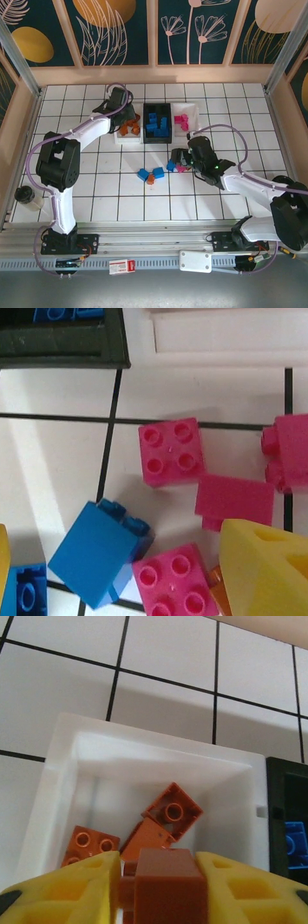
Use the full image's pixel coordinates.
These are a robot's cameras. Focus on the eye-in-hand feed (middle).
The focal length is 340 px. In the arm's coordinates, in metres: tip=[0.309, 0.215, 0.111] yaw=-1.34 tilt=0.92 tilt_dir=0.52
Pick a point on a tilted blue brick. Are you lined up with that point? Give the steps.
Tilted blue brick: at (101, 549)
Going straight down, the gripper lands at: (171, 549)
Offset right in the picture ≈ -0.031 m
Offset up in the picture ≈ 0.000 m
Picture right, in the arm's axes = (cos(yaw), sin(yaw)) = (cos(-1.34), sin(-1.34)) = (0.229, -0.973)
Picture up, in the arm's axes = (-sin(yaw), cos(yaw)) = (0.973, 0.229)
Move = offset right * picture right + offset up * picture up = -0.031 * (0.229, -0.973) + 0.000 * (0.973, 0.229) = (-0.007, 0.030) m
Target = tip + move = (0.309, 0.215) + (-0.007, 0.030) = (0.302, 0.245) m
Length of the move = sqrt((-0.007)^2 + 0.030^2) = 0.031 m
Lined up (within 0.02 m)? 0.031 >= 0.02, so no
